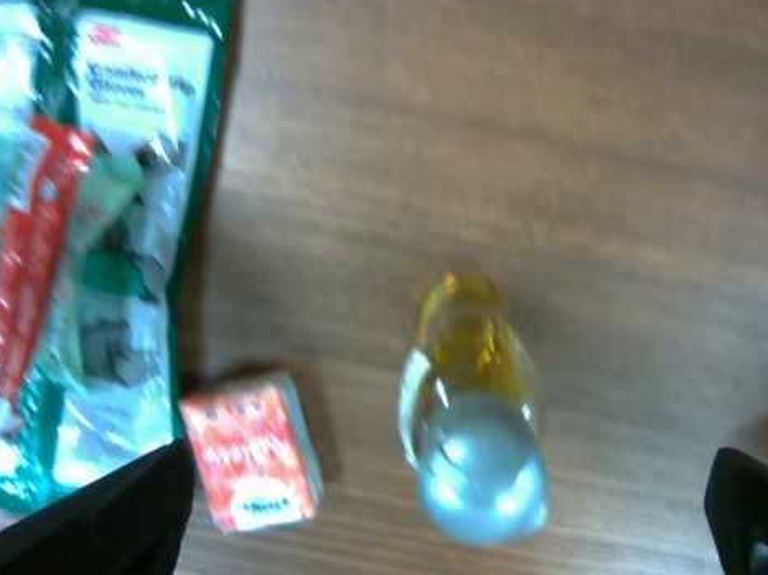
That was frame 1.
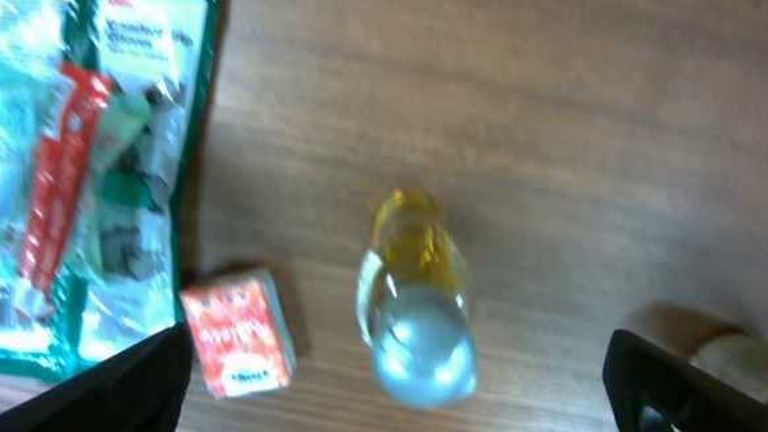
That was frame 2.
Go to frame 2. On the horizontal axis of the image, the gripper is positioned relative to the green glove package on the right.
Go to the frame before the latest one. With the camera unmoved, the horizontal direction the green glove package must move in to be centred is right.
